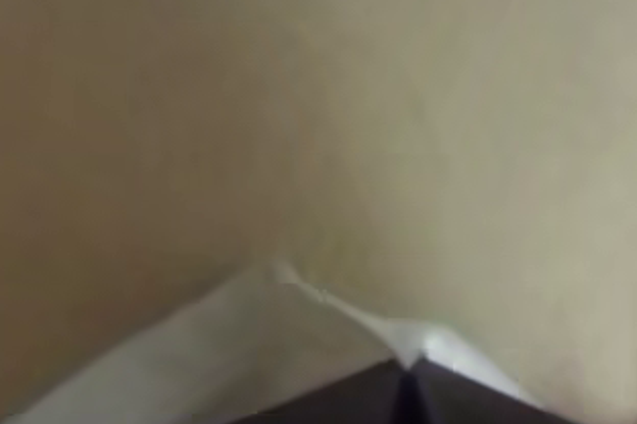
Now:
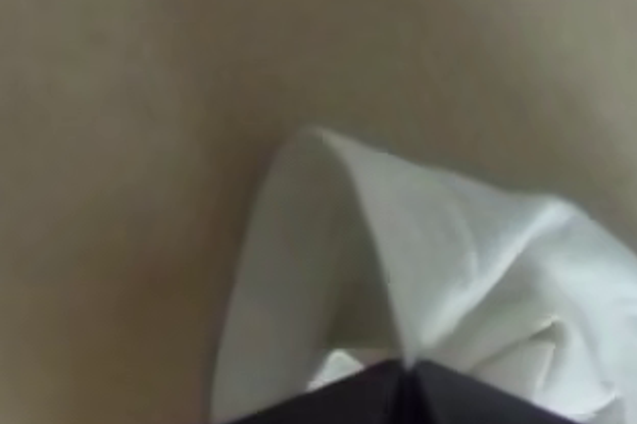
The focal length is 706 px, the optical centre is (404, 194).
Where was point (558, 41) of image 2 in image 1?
out of view
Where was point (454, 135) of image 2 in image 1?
out of view
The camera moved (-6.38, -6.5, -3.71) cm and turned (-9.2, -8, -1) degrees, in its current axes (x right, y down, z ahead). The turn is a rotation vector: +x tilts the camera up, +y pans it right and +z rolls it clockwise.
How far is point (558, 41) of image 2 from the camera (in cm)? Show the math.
Match in image 1: out of view, so can't triangulate
Estimated depth ≈ 18.2 cm
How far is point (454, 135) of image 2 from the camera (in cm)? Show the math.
Match in image 1: out of view, so can't triangulate
Estimated depth ≈ 17.1 cm
